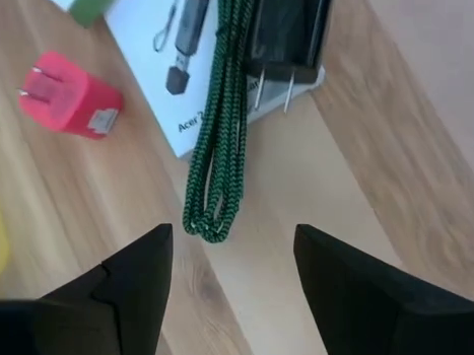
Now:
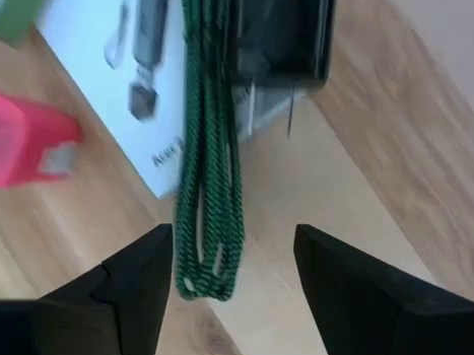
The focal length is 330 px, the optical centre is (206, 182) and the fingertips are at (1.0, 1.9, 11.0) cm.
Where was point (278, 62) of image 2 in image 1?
[283, 54]
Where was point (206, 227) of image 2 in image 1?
[212, 181]
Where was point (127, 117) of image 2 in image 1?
[163, 91]
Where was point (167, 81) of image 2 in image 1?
[199, 66]
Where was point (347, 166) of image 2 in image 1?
[334, 153]
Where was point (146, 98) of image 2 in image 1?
[180, 78]
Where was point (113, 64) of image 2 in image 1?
[158, 50]
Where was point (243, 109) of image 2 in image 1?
[253, 94]
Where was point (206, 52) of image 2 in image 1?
[231, 43]
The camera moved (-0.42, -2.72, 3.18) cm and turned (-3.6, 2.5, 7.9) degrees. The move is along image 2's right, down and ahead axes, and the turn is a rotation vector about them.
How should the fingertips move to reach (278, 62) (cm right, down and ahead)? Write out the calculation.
In image 1: (283, 54)
Lens distortion: small
With the camera's turn undone = (283, 54) rotated by (3.6, -2.5, -7.9) degrees = (250, 22)
Parallax in y = 22 − 62 = -40 px
Pixels from centre = 22 − 182 = -160 px
Depth = (focal length × move down − pixels from centre × move ahead) ÷ parallax = (330 × (-2.72) − (-160) × 3.18) ÷ (-40) = (-897.6 − (-508.8)) ÷ (-40) = -388.8 ÷ (-40) = 9.7 cm
Right of the camera = (x − centre x) × depth ÷ focal length = (278 − 206) × 9.7 ÷ 330 = 2.1 cm
Down from the camera = (y − centre y) × depth ÷ focal length = (62 − 182) × 9.7 ÷ 330 = -3.5 cm
From the fingertips = (right, down, depth) − fingertips = (2.1, -3.5, 9.7) − (1.0, 1.9, 11.0) = (1.1, -5.4, -1.3) cm
Is that point where the fingertips would close? no
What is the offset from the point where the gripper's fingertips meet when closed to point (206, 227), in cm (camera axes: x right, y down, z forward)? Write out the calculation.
In image 1: (212, 181)
Lens distortion: small
With the camera's turn undone = (212, 181) rotated by (3.6, -2.5, -7.9) degrees = (196, 160)
Parallax in y = 160 − 227 = -67 px
Pixels from centre = 160 − 182 = -22 px
Depth = (focal length × move down − pixels from centre × move ahead) ÷ parallax = (330 × (-2.72) − (-22) × 3.18) ÷ (-67) = (-897.6 − (-69.96)) ÷ (-67) = -827.64 ÷ (-67) = 12.4 cm
Right of the camera = (x − centre x) × depth ÷ focal length = (206 − 206) × 12.4 ÷ 330 = 0.0 cm
Down from the camera = (y − centre y) × depth ÷ focal length = (227 − 182) × 12.4 ÷ 330 = 1.7 cm
From the fingertips = (right, down, depth) − fingertips = (0.0, 1.7, 12.4) − (1.0, 1.9, 11.0) = (-1.0, -0.2, 1.4) cm
Is that point where the fingertips would close? maybe
